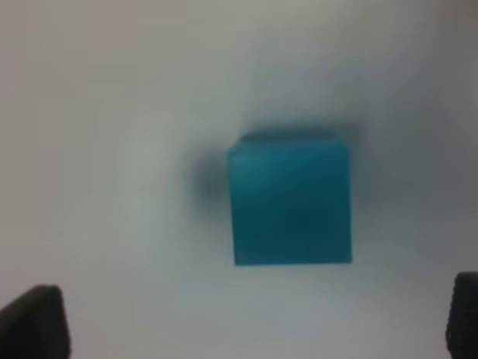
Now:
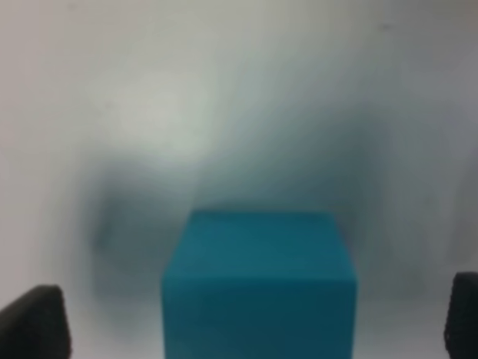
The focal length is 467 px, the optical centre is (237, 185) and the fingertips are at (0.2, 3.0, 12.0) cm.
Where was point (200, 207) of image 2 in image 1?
[247, 134]
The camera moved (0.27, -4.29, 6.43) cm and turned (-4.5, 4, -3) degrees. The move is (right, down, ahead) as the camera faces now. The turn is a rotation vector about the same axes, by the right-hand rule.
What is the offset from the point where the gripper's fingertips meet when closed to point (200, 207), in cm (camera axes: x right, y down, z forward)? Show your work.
In image 1: (247, 134)
Lens distortion: small
Without the rotation = (247, 134) rotated by (4.5, -4, 3) degrees = (218, 96)
Shift in y = 96 - 207 = -111 px
Pixels from centre = 96 - 185 = -89 px
Depth = (focal length * move down - pixels from centre * move ahead) / shift = (467 * (-4.29) - (-89) * 6.43) / (-111) = (-2003.43 - (-572.27)) / (-111) = -1431.16 / (-111) = 12.9 cm
Right of the camera = (x - centre x) * depth / focal length = (200 - 237) * 12.9 / 467 = -1.0 cm
Down from the camera = (y - centre y) * depth / focal length = (207 - 185) * 12.9 / 467 = 0.6 cm
Offset = (right, down, depth) - fingertips = (-1.0, 0.6, 12.9) - (0.2, 3.0, 12.0) = (-1.2, -2.4, 0.9) cm
Between the fingers? no
